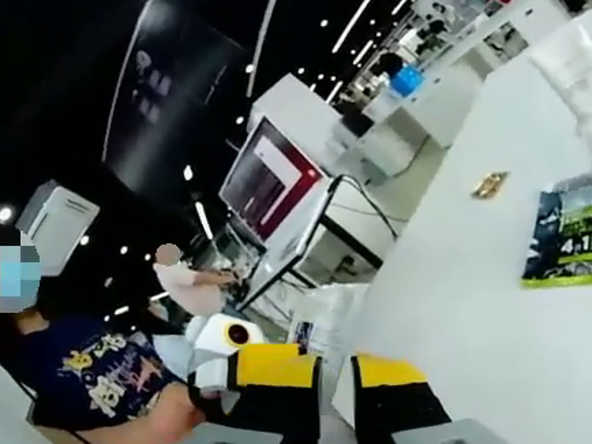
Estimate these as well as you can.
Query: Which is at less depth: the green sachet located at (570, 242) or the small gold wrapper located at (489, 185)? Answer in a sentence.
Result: Checking the green sachet located at (570, 242) against the small gold wrapper located at (489, 185), the one with less depth is the green sachet.
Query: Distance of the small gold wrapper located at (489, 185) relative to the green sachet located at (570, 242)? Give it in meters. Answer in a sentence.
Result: Between the green sachet located at (570, 242) and the small gold wrapper located at (489, 185), the distance is 0.25 meters.
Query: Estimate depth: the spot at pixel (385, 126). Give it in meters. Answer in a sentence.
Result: The spot at pixel (385, 126) lies at roughly 3.59 meters from the camera.
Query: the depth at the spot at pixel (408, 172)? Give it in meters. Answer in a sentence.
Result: The z-distance from the camera to the spot at pixel (408, 172) is 3.49 meters.
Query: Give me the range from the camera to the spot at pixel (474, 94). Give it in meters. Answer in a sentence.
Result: The spot at pixel (474, 94) lies at roughly 2.13 meters from the camera.
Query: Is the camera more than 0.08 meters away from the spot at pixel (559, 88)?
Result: Yep.
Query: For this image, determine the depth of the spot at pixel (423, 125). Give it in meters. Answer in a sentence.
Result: The distance from the camera to the spot at pixel (423, 125) is 2.79 meters.
